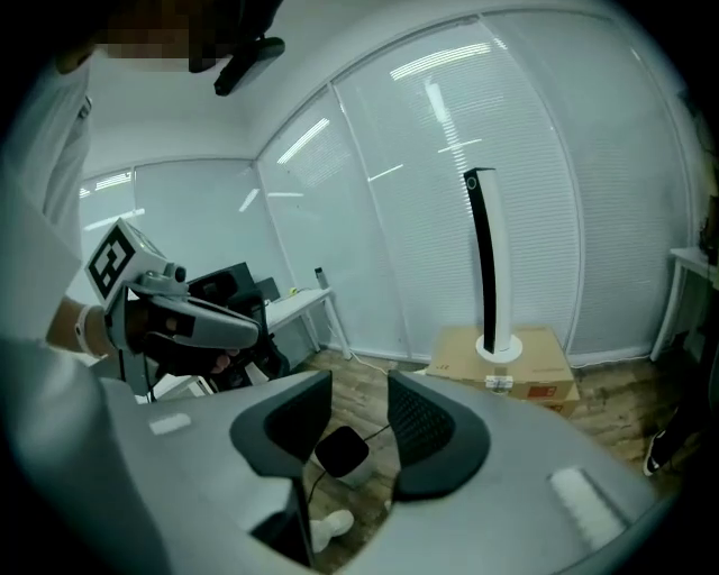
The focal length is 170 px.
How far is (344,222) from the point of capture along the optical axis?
3.967ft

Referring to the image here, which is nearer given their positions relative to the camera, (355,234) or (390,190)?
(390,190)

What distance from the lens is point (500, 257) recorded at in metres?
0.550

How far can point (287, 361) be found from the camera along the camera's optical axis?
3.449 ft

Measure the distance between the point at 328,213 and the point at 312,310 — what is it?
1057 millimetres

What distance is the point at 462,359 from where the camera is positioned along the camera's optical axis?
74.6 cm

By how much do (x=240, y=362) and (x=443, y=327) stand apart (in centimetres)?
124.4

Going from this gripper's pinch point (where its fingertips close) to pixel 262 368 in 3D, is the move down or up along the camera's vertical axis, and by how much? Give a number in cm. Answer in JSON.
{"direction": "down", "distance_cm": 42.6}

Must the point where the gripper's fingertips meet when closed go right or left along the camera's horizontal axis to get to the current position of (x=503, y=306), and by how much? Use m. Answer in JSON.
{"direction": "right", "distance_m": 0.624}

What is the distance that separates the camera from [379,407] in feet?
3.355

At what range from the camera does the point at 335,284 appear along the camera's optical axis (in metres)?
1.480

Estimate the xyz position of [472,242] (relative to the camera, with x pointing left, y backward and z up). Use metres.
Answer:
(-0.627, -0.830, 0.256)

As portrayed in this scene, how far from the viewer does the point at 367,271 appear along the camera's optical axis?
1256 mm

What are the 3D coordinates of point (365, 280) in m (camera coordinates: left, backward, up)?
(-0.045, -1.296, 0.059)

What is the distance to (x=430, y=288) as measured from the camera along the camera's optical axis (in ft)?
3.468

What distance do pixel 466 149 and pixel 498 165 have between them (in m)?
0.182

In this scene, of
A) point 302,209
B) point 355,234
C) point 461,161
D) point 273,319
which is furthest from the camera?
point 302,209

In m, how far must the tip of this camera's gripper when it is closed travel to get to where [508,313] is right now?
0.832

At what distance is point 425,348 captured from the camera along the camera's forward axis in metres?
1.243

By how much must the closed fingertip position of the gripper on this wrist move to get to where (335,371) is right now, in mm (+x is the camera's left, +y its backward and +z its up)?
(225, -1403, -738)

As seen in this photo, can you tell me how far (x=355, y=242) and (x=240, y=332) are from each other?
115.7 cm

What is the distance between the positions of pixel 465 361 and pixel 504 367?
0.192m

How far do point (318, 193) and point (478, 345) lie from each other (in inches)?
58.88

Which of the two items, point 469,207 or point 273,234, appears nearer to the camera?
point 469,207

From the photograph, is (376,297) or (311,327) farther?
(311,327)

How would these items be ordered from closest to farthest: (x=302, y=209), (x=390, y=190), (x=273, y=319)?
1. (x=390, y=190)
2. (x=273, y=319)
3. (x=302, y=209)

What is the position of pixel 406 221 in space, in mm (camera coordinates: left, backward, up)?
(-285, -987, 408)
